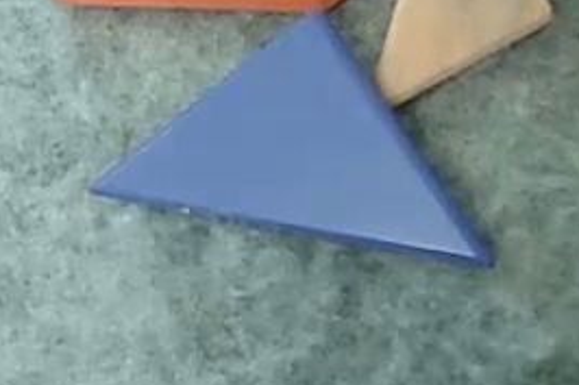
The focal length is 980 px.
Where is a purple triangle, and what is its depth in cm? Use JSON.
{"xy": [292, 153], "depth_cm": 15.5}
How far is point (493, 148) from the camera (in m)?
0.160
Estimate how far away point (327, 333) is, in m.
0.158
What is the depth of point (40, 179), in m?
0.173
